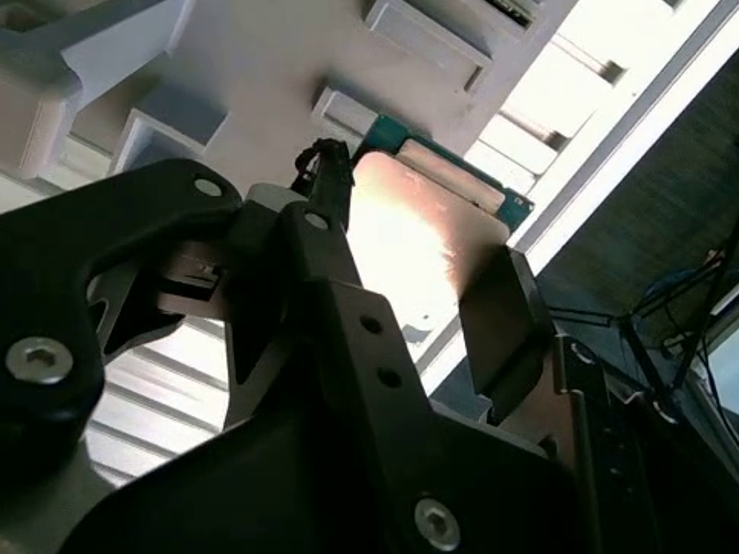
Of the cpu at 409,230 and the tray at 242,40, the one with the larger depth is the tray.
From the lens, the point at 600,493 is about 3.2 in away.
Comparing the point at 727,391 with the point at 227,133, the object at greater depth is the point at 727,391.
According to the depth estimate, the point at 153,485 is 2.5 in from the camera.
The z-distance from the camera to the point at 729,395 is 52.8 in.
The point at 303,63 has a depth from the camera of 10.7 in.
